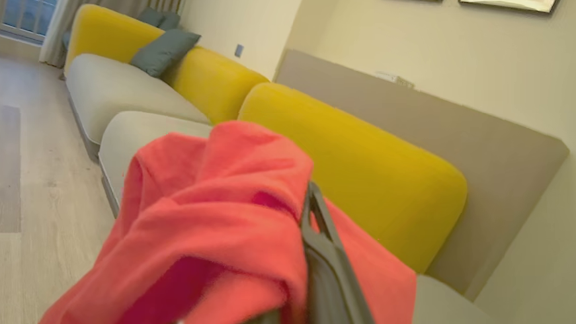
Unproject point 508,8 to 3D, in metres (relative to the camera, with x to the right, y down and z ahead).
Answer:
(1.034, -0.714, 1.462)

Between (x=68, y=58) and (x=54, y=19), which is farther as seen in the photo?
(x=54, y=19)

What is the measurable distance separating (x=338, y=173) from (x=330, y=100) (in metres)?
0.57

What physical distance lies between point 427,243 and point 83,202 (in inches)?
50.13

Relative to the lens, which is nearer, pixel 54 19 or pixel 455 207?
pixel 455 207

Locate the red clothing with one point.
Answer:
(213,212)

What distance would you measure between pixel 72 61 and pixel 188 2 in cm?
150.5

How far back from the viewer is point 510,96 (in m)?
1.43

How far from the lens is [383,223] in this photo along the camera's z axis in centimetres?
108.6

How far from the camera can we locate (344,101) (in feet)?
5.31

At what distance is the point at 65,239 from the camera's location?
1094 mm

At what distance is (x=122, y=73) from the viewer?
6.597 feet

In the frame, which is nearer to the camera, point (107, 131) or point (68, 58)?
point (107, 131)

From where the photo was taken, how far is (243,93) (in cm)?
189.3

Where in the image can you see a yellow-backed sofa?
(359, 166)

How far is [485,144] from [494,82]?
0.56 metres

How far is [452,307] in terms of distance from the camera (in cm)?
85.8

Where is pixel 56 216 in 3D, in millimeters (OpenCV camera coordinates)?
(-818, 193, 1181)

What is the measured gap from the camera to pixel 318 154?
4.311 ft
